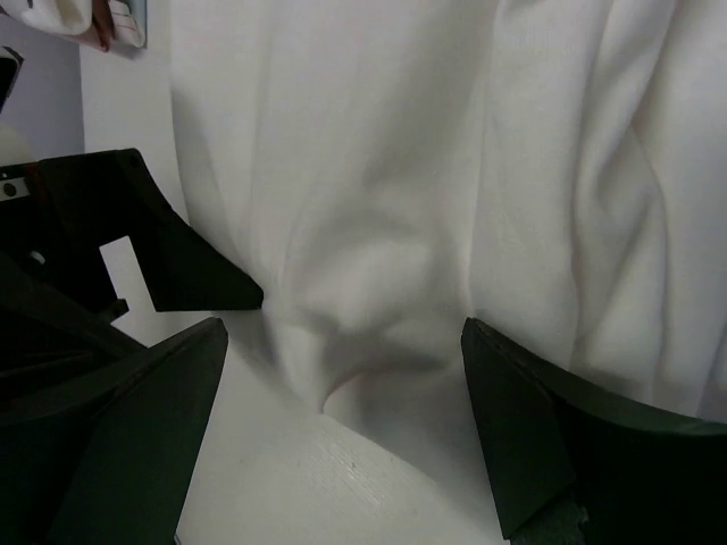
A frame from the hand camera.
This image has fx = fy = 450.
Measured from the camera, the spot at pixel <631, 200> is 0.109 m away.
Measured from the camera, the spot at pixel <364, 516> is 0.217 m away.
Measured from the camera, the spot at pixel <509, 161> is 0.123 m away.
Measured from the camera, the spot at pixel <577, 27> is 0.107 m away.
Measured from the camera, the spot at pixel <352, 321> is 0.181 m away.
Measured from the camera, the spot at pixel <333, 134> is 0.183 m away.
